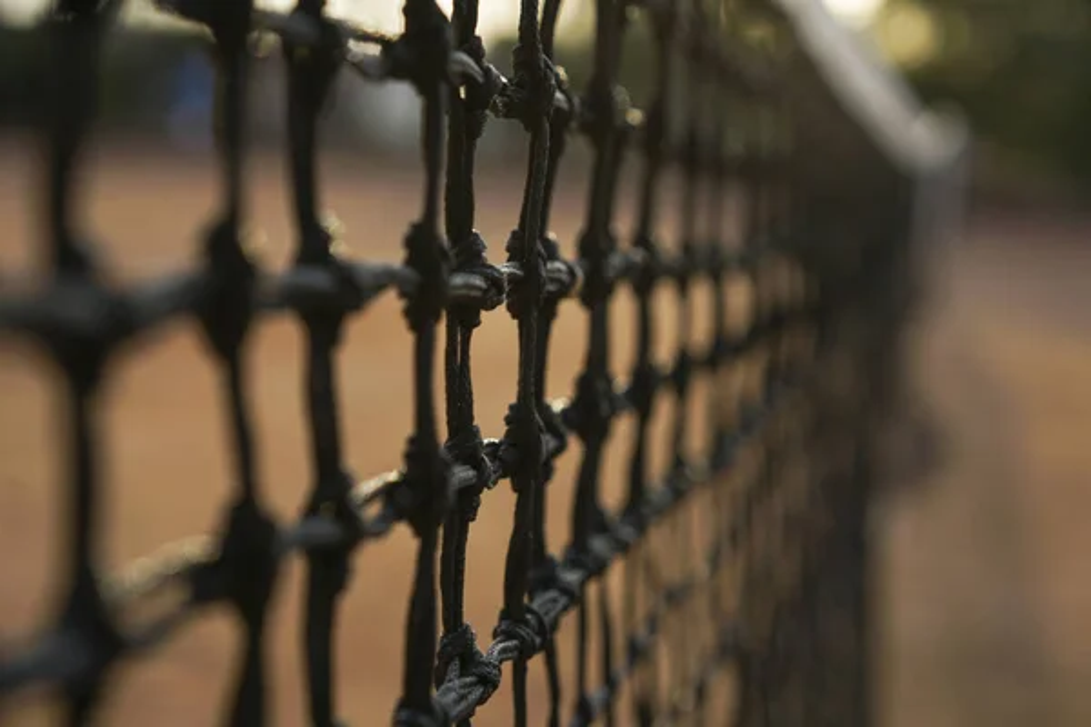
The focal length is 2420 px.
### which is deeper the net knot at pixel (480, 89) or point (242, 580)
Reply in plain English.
The net knot at pixel (480, 89), I'd say.

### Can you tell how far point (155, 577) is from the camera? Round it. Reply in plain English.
Somewhere near 0.36m.

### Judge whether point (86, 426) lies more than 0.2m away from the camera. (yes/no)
yes

